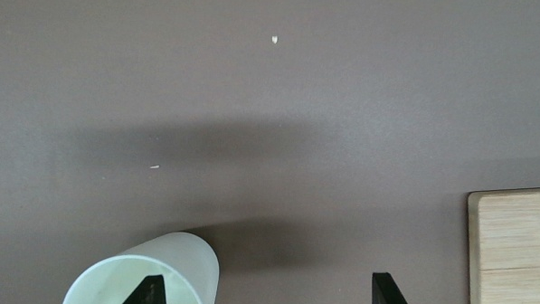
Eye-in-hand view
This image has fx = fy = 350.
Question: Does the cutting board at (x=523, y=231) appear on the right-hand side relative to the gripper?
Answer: Yes

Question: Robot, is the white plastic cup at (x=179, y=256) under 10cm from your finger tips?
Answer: Yes

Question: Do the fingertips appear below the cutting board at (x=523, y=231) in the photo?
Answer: Yes.

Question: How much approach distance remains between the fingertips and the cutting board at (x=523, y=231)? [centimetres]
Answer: It's 7.6cm.

